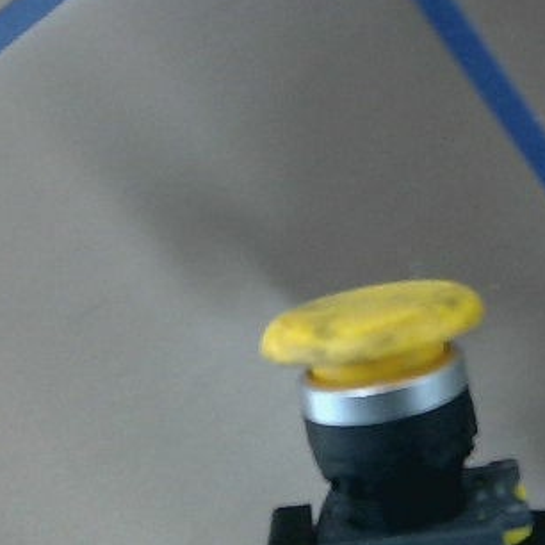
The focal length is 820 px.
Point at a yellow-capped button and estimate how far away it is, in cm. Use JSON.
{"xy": [383, 332], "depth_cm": 14.2}
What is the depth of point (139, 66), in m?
0.25
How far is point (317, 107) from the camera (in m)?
0.25
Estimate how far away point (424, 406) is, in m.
0.14
